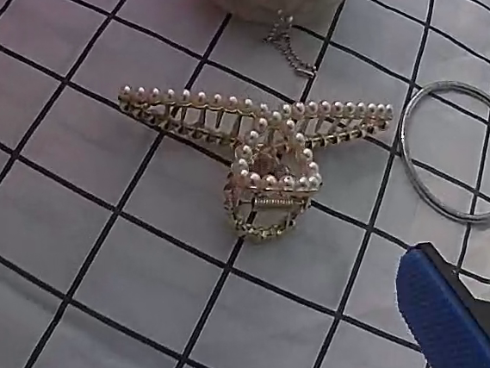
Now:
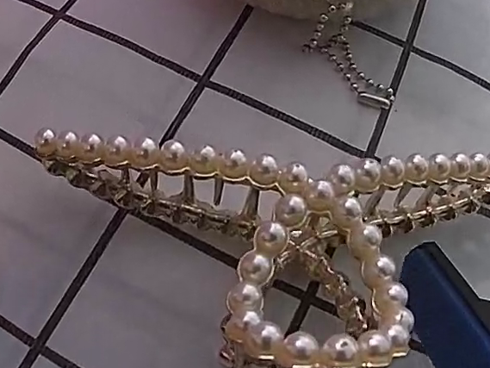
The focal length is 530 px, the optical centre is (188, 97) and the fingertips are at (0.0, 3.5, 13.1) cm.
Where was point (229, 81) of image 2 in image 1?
[219, 59]
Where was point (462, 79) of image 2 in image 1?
[361, 61]
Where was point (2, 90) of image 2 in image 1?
[80, 63]
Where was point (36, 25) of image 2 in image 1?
[97, 22]
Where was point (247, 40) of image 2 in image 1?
[229, 35]
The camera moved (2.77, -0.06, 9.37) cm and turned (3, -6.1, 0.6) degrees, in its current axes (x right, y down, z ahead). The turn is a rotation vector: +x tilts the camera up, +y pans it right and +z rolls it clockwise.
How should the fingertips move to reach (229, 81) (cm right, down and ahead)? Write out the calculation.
Match in image 1: (219, 59)
Lens distortion: small
Corrected for the turn = (219, 59) rotated by (-3, 6.1, -0.6) degrees = (276, 86)
Shift in x = 276 − 229 = 47 px
Pixels from centre = 276 − 188 = 88 px
Depth = (focal length × move right − pixels from centre × move ahead) ÷ shift = (530 × 2.77 − 88 × 9.37) ÷ 47 = (1468.1 − 824.56) ÷ 47 = 643.54 ÷ 47 = 13.7 cm
Right of the camera = (x − centre x) × depth ÷ focal length = (229 − 188) × 13.7 ÷ 530 = 1.1 cm
Down from the camera = (y − centre y) × depth ÷ focal length = (81 − 97) × 13.7 ÷ 530 = -0.4 cm
Offset = (right, down, depth) − fingertips = (1.1, -0.4, 13.7) − (0.0, 3.5, 13.1) = (1.1, -3.9, 0.6) cm
Between the fingers? no
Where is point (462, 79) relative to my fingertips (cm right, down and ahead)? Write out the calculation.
Match in image 1: (361, 61)
Lens distortion: too large to triangulate
Depth ≈ 14.0 cm
Right of the camera ≈ 8.0 cm
Down from the camera ≈ -0.5 cm
Offset = (right, down, depth) − fingertips = (8.0, -0.5, 14.0) − (0.0, 3.5, 13.1) = (8.0, -4.0, 0.9) cm
Between the fingers? no
